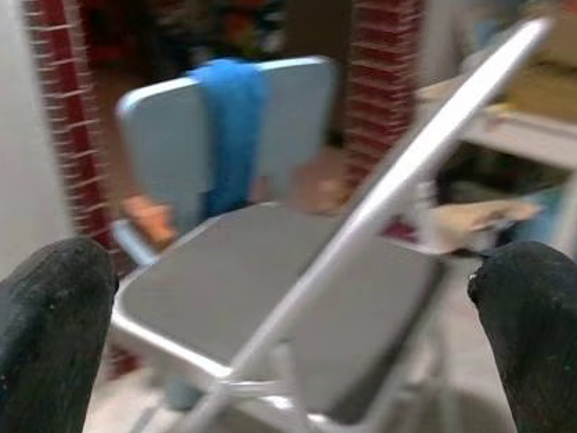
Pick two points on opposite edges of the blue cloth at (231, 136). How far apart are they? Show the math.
Actual size: about 24.3 cm
Edges: (225, 58), (238, 208)
Apparent size = sqrt((238 - 225)^2 + (208 - 58)^2) = 151 px
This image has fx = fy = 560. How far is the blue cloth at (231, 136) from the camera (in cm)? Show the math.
Depth = focal length * actual size / apparent size = 560 * 24.3 / 151 = 90.1 cm
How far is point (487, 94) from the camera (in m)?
0.446
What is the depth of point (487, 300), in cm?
9.7
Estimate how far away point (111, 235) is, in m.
1.031
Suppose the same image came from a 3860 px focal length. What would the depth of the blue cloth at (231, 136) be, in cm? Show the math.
Depth = focal length * actual size / apparent size = 3860 * 24.3 / 151 = 621.2 cm
